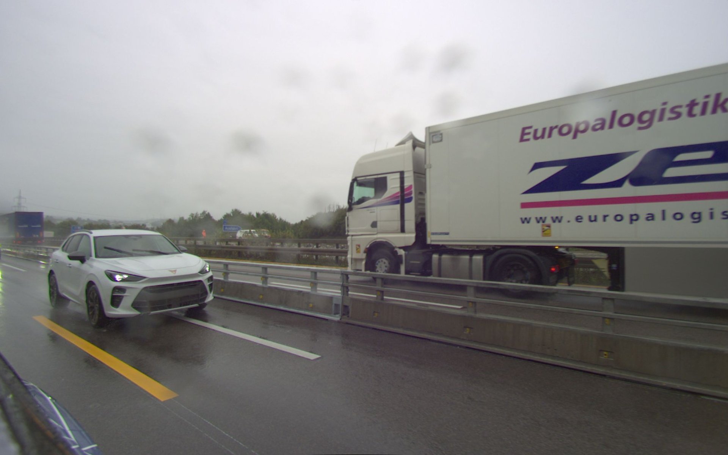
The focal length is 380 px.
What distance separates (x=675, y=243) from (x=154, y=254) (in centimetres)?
978

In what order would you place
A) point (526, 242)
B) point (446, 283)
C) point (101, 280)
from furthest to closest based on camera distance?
1. point (446, 283)
2. point (526, 242)
3. point (101, 280)

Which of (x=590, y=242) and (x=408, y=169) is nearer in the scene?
(x=590, y=242)

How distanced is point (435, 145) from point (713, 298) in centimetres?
670

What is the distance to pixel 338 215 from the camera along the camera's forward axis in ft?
196

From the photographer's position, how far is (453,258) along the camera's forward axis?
900 centimetres

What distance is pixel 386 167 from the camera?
10.1 m

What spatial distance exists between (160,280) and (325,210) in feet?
183

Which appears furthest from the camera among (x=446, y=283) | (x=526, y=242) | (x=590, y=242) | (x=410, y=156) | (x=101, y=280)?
(x=410, y=156)

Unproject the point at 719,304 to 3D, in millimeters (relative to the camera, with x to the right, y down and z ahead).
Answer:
(3201, 675, 3359)

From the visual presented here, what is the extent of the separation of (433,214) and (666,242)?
4.50 m

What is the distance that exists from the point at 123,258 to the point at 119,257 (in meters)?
0.25

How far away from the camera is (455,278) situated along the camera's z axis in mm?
8987

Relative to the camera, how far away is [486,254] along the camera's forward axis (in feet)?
27.2

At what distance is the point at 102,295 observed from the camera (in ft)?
21.7

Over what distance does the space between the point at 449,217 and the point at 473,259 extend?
1167 millimetres

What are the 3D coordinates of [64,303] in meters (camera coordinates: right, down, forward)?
(-5.78, 1.47, 7.44)

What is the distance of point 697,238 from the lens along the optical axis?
613cm

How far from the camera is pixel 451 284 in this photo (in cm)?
902

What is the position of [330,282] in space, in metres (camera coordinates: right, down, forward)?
(-0.85, 1.64, 11.33)

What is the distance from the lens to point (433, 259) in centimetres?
928

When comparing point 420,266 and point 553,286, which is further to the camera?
point 420,266

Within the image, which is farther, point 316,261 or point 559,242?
point 316,261
